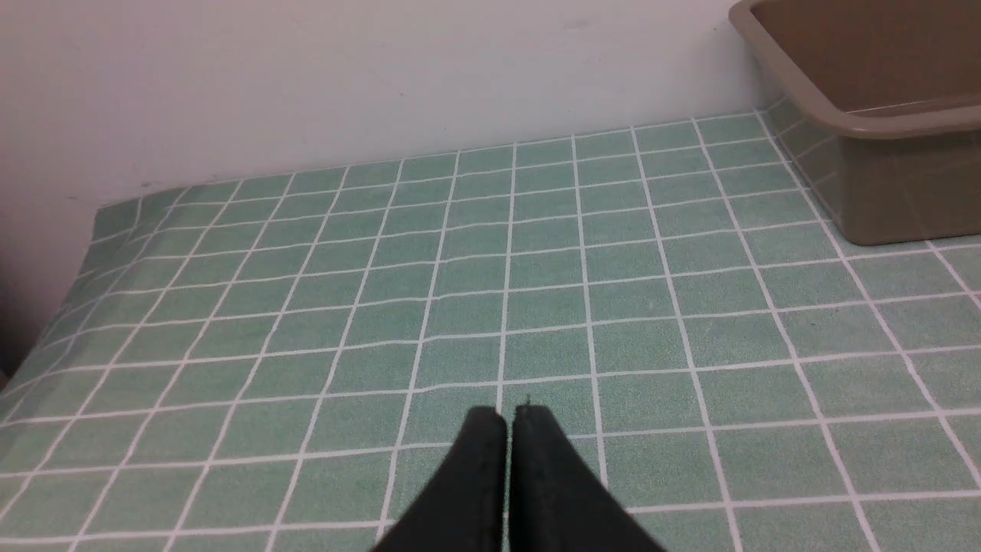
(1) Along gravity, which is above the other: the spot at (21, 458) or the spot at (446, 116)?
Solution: the spot at (446, 116)
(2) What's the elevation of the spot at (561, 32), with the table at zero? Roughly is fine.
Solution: approx. 0.08 m
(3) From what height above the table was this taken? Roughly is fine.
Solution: approx. 0.25 m
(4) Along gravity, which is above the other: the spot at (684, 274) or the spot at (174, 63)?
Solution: the spot at (174, 63)
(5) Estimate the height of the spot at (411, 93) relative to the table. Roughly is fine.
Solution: approx. 0.05 m
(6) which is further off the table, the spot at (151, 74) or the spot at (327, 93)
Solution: the spot at (151, 74)
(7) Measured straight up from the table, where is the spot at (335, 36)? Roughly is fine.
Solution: approx. 0.10 m
